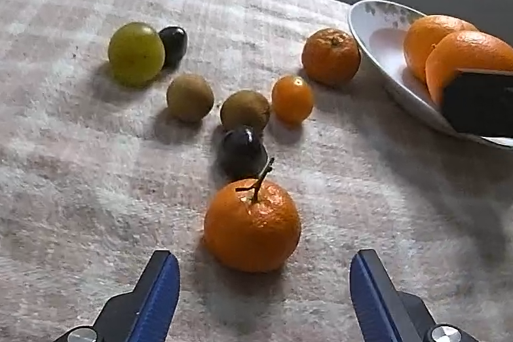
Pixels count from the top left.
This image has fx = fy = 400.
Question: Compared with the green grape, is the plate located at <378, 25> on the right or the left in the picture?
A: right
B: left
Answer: A: right

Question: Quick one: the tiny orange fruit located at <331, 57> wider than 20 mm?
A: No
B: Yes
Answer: B: Yes

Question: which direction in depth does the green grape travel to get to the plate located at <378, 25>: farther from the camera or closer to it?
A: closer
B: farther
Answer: B: farther

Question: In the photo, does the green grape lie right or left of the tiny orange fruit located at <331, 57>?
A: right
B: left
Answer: B: left

